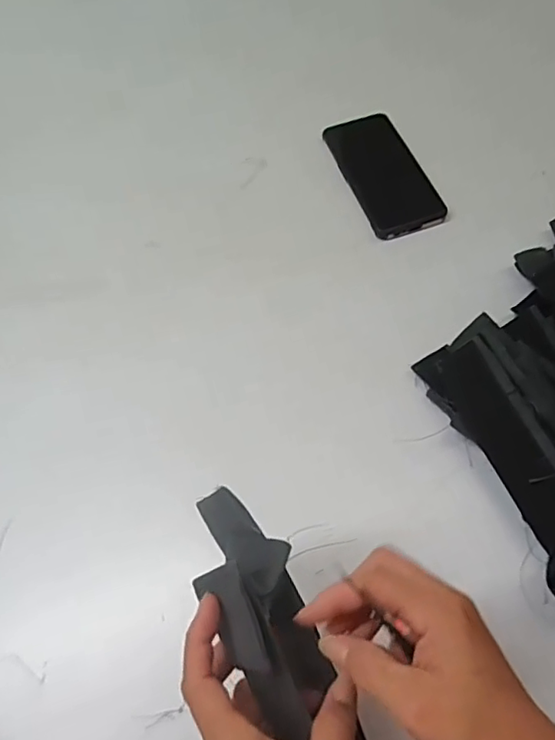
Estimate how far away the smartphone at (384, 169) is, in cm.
59.1
